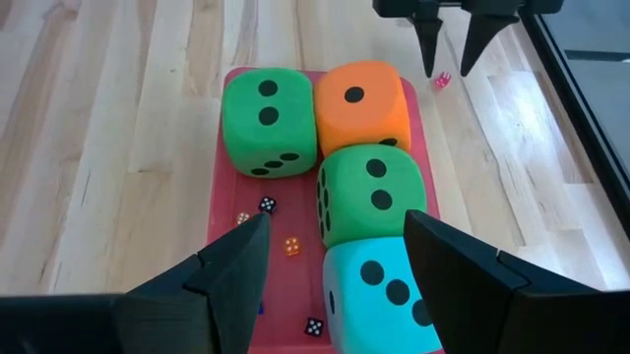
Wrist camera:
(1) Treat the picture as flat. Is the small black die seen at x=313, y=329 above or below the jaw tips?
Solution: below
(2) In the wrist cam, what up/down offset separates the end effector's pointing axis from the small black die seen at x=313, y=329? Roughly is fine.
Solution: down 165 millimetres
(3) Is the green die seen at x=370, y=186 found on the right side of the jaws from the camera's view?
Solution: yes
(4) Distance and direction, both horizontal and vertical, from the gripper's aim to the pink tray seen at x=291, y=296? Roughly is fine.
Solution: left 30 millimetres, then down 146 millimetres
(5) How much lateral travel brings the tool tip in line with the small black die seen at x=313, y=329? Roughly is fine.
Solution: left 11 millimetres
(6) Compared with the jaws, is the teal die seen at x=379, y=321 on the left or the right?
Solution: right
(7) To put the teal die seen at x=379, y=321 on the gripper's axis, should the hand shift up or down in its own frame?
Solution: down
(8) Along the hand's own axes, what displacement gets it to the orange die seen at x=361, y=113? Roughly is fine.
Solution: right 30 millimetres, then up 10 millimetres, then forward 175 millimetres
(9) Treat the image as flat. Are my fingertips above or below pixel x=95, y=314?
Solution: above
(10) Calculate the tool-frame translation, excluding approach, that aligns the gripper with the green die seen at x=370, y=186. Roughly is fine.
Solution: right 34 millimetres, then down 40 millimetres
